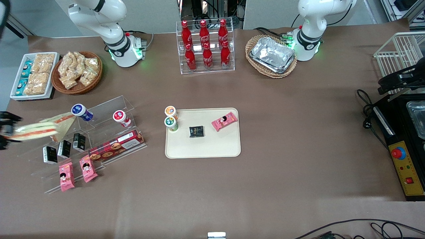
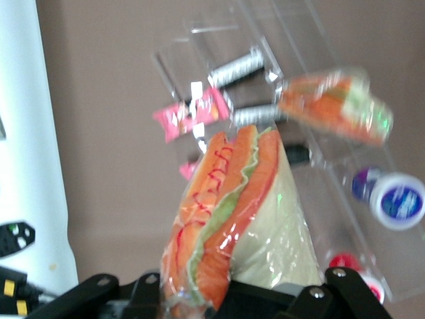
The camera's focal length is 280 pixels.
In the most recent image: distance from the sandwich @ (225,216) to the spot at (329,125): 21.3 cm.
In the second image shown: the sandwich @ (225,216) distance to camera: 11.5 cm.
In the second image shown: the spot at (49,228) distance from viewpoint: 62.0 cm.
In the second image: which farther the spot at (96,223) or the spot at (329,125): The spot at (96,223).
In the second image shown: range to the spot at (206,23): 51.1 cm.
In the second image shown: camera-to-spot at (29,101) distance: 56.4 cm.
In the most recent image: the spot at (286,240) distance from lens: 12.5 cm.
